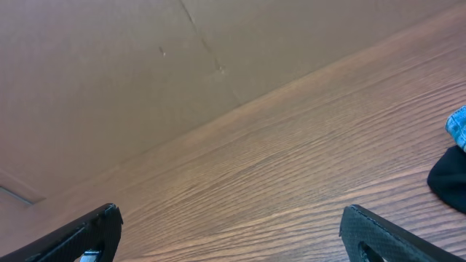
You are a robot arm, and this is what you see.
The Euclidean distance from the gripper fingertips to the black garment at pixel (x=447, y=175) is 24.2 centimeters.
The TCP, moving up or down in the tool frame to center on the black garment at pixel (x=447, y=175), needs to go 6.0 centimeters down.
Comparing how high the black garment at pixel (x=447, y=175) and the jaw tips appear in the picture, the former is higher.
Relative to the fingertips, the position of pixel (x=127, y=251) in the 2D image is lower.
